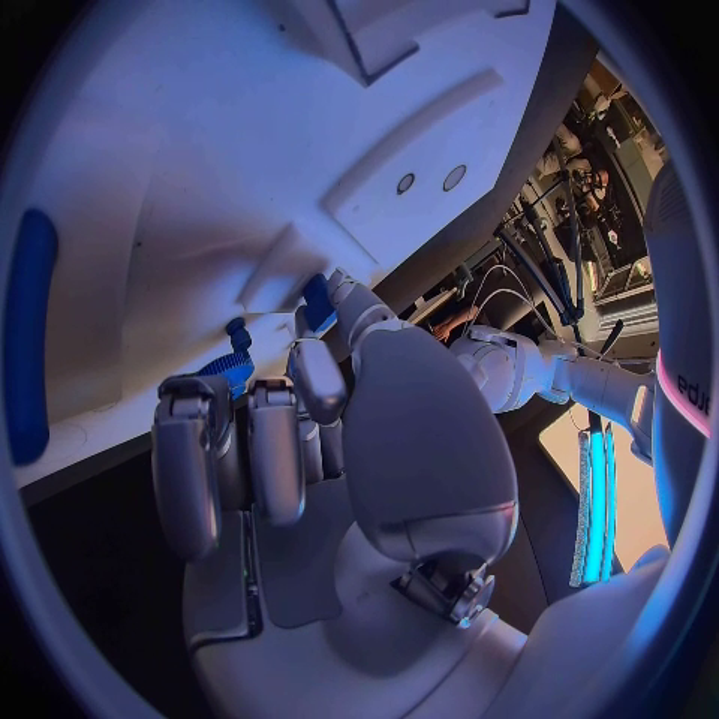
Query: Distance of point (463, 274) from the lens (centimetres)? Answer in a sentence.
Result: I'd say 118.6 cm.
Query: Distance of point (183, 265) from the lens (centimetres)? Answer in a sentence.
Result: I'd say 6.1 cm.
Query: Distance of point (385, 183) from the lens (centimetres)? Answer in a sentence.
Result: I'd say 8.8 cm.
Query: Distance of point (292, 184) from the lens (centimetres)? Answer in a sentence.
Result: I'd say 6.9 cm.
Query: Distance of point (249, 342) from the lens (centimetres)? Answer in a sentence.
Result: I'd say 12.3 cm.
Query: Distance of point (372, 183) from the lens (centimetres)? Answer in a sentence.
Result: I'd say 8.4 cm.
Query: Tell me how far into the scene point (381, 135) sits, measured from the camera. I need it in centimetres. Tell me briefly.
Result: Around 6.8 cm.
